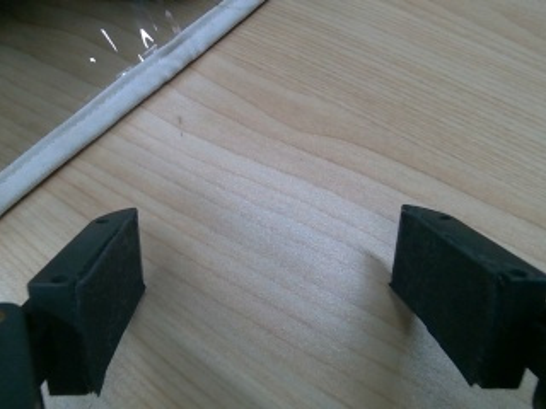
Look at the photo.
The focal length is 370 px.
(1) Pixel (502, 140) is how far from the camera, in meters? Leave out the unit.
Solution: 0.146
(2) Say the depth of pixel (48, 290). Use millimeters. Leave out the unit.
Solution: 56
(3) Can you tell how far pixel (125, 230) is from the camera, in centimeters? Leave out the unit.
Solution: 7.8
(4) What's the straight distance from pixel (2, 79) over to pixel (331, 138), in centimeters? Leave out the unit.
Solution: 13.6
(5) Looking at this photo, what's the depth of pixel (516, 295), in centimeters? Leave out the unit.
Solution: 6.4
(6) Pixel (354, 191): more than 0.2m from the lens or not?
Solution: No
